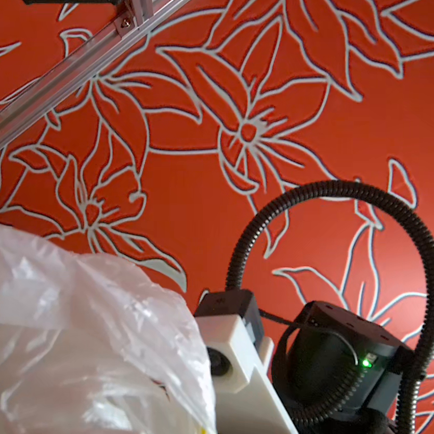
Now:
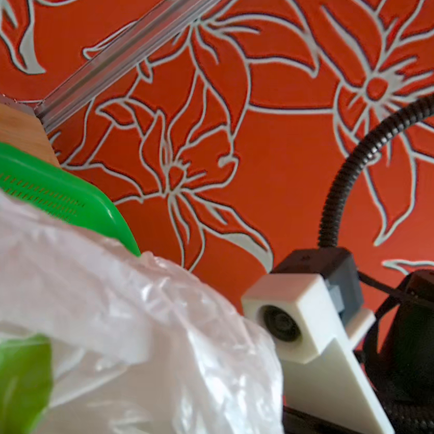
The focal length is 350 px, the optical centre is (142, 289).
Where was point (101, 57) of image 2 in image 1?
[9, 109]
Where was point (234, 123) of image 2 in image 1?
[138, 163]
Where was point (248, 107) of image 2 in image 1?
[148, 149]
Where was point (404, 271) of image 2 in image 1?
[291, 280]
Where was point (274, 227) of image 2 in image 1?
[183, 250]
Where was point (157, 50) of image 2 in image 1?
[62, 102]
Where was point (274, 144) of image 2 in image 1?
[174, 180]
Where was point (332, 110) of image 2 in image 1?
[217, 150]
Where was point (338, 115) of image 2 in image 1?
[222, 154]
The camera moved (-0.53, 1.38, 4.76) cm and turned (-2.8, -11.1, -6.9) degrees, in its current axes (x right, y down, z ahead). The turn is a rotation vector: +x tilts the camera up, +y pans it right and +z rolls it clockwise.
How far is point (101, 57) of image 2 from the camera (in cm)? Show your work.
In image 1: (9, 109)
Lens distortion: small, but non-square pixels can throw off triangulation
Depth by eye ≈ 55.3 cm
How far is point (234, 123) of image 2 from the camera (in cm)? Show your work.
In image 1: (138, 163)
Lens distortion: small, but non-square pixels can throw off triangulation
Depth by eye ≈ 54.1 cm
